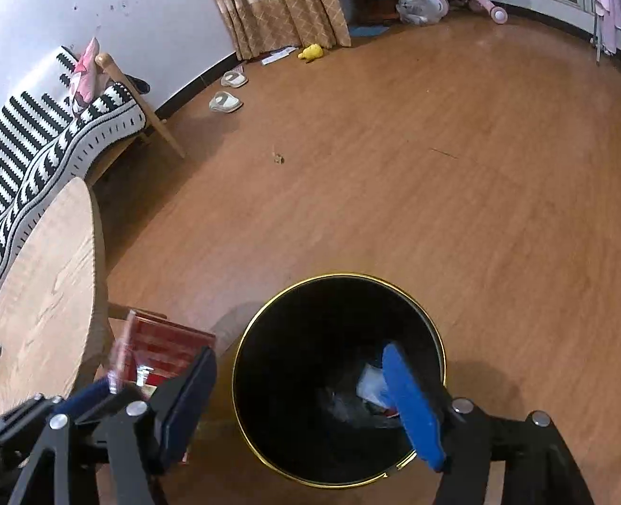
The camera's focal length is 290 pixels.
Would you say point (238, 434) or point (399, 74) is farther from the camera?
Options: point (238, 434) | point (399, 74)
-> point (399, 74)
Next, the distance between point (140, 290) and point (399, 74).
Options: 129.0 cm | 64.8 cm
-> 129.0 cm
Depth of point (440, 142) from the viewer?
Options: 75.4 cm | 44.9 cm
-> 75.4 cm
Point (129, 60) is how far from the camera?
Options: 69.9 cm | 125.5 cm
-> 125.5 cm
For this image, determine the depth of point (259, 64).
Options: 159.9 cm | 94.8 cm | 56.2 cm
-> 159.9 cm
